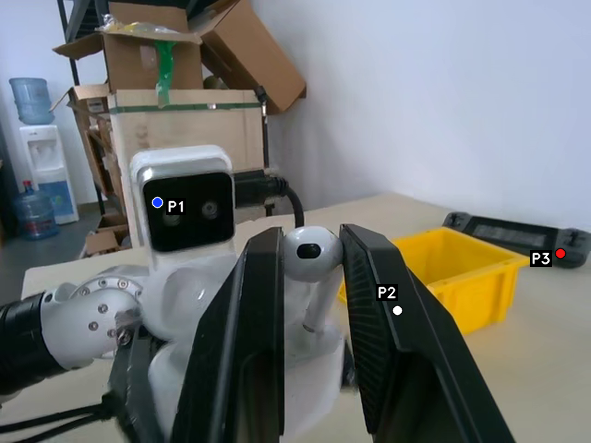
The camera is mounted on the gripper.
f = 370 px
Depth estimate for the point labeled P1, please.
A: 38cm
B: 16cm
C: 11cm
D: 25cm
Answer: B
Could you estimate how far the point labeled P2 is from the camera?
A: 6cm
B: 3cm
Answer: A
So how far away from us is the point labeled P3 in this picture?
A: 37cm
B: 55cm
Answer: B
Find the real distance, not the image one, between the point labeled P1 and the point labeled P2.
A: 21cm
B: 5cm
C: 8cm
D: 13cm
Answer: D
